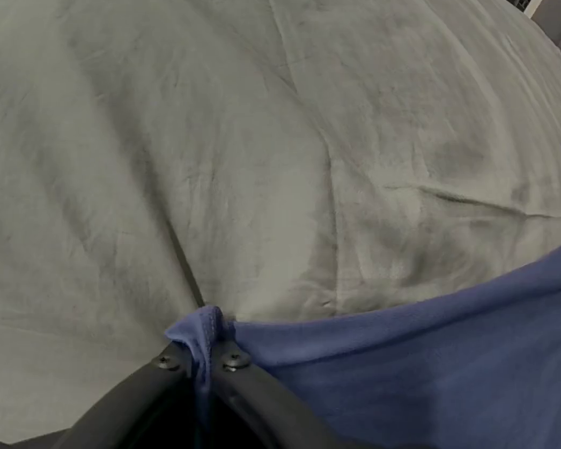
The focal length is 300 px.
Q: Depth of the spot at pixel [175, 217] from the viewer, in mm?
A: About 108 millimetres.
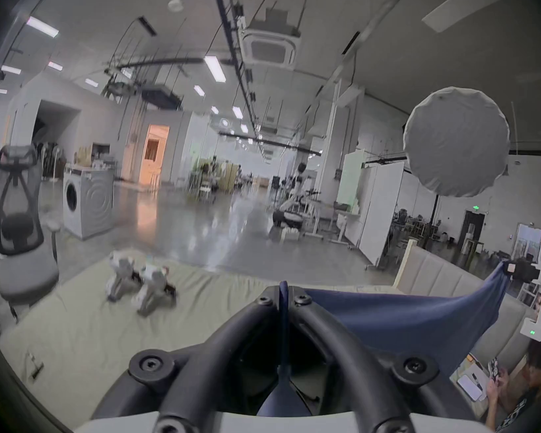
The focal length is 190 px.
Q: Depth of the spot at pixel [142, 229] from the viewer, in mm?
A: About 2556 millimetres.
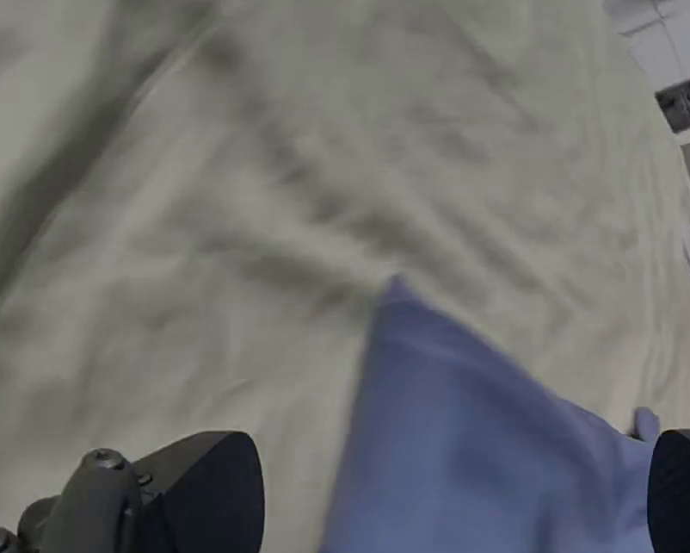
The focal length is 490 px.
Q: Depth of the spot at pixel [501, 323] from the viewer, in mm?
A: About 223 millimetres.
